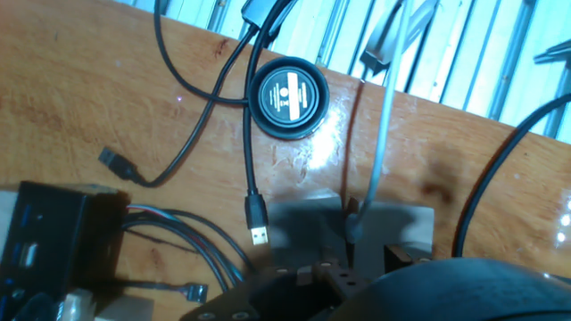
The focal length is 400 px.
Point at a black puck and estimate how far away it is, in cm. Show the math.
Position in the image: (288, 87)
Opposite edges: (284, 138), (293, 58)
Size in the image = sqrt((293 - 284)**2 + (138 - 58)**2) = 81 px
True size ~ 5.9 cm
Depth = focal length * true size / size in the image = 400 * 5.9 / 81 = 29.1 cm
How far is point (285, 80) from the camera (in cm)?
29.3
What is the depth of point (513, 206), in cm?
30.7
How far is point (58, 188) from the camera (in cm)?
23.9
